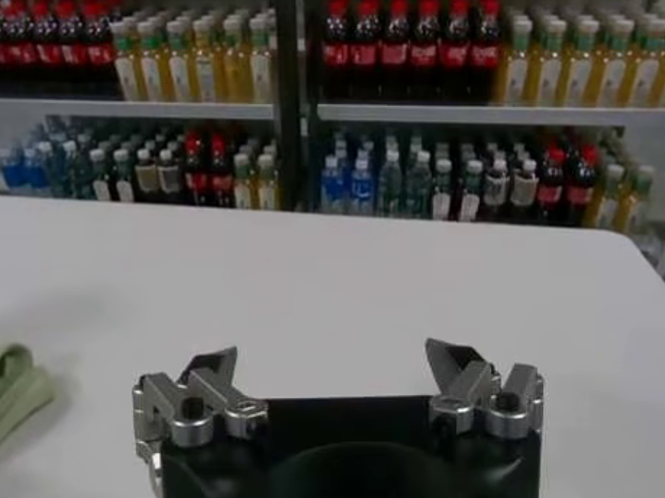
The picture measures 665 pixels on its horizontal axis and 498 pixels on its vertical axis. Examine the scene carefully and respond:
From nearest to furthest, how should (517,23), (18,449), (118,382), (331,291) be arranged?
(18,449), (118,382), (331,291), (517,23)

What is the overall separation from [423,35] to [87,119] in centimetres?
110.2

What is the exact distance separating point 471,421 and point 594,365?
278 millimetres

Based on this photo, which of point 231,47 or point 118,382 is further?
point 231,47

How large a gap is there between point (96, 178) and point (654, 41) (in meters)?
1.493

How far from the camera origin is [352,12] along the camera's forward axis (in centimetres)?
123.2

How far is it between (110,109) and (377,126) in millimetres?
755

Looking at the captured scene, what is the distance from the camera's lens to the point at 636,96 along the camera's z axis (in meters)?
1.141

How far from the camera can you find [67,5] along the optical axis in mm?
1244

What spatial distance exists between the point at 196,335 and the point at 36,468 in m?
0.143

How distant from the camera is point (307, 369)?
37.0 cm

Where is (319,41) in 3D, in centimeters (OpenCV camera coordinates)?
(-3.4, -51.9, 120.1)

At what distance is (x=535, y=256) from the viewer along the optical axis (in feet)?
1.647

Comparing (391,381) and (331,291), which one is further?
(331,291)

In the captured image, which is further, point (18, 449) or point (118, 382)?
point (118, 382)

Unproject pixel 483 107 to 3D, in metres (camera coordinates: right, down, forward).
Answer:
(0.364, -0.341, 1.169)

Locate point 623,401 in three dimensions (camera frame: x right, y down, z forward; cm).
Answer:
(20.8, 10.9, 34.4)

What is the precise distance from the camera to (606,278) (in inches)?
18.50

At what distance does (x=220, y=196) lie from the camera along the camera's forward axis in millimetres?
1390

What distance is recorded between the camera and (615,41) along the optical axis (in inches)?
43.25

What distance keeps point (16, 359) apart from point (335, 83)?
1029mm

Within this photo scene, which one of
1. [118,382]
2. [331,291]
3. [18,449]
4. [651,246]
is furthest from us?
[651,246]

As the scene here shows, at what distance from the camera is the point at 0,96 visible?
1.318 m
